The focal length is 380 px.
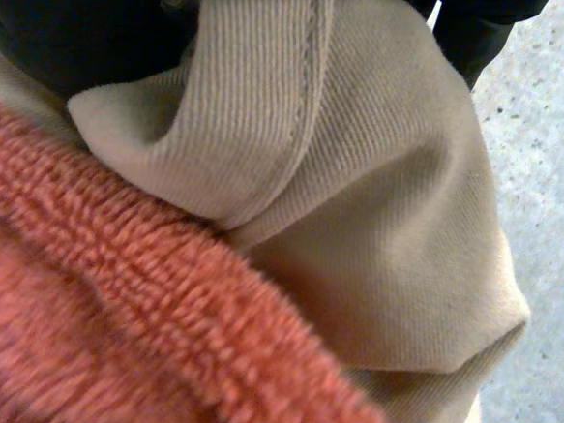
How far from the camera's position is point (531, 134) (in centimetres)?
49.2

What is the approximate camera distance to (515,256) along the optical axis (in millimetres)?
469

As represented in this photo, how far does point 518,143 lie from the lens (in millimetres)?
492

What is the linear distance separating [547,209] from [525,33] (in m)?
0.241

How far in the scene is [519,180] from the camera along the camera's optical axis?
0.484m

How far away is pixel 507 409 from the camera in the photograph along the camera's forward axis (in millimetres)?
441

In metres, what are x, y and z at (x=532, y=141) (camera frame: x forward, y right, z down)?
(0.490, 0.321, -0.089)

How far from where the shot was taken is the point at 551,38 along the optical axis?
20.14 inches

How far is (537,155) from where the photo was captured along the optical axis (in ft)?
1.598

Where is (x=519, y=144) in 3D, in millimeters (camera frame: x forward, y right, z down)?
(491, 305, -86)

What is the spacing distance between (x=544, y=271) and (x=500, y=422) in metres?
0.184

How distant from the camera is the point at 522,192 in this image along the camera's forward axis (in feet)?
1.578

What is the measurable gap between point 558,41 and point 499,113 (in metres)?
0.129

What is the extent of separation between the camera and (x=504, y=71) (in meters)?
0.510

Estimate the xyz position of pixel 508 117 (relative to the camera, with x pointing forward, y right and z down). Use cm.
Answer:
(49.9, 29.5, -12.2)
